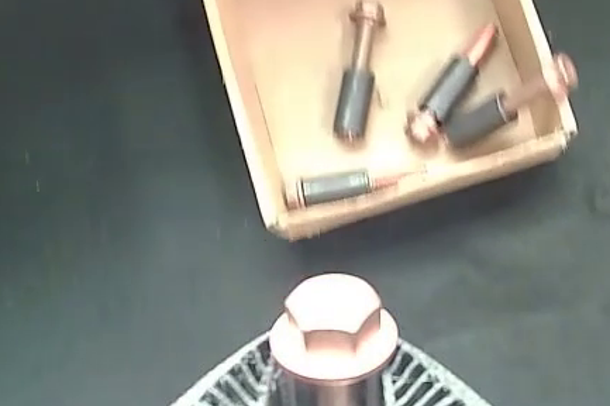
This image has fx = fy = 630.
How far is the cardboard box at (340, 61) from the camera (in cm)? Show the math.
True span ≈ 16.1 cm
Edge pixels: (227, 93), (534, 7)
Span in pixels = √((534 - 227)² + (93 - 7)²) = 319 px
Distance = focal length · true span / span in pixels = 630 · 16.1 / 319 = 31.8 cm
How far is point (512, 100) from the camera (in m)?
0.339
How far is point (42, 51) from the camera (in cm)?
37.5
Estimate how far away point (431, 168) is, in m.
0.346
